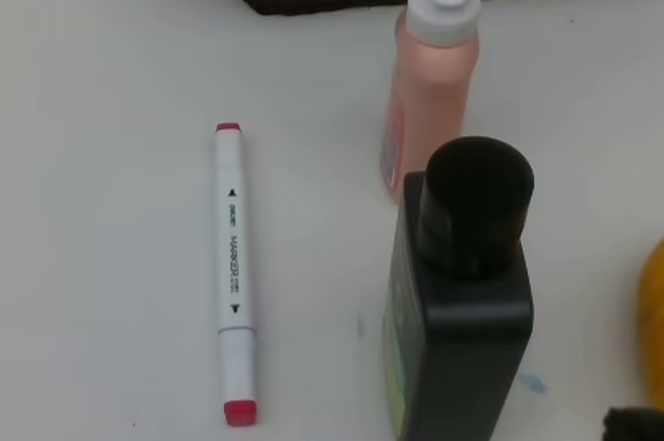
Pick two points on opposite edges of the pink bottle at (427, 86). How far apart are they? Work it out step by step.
True span ~ 3.1 cm
Edge pixels: (392, 83), (468, 91)
Span in the image = sqrt((468 - 392)**2 + (91 - 83)**2) = 76 px
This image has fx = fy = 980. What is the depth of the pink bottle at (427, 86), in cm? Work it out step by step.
Depth = focal length * true span / span in the image = 980 * 3.1 / 76 = 40.0 cm
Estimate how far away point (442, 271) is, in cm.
30.4
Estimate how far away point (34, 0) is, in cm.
54.2
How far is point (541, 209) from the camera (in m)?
0.45
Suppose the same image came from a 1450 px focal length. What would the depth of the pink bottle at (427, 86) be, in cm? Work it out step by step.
Depth = focal length * true span / span in the image = 1450 * 3.1 / 76 = 59.1 cm
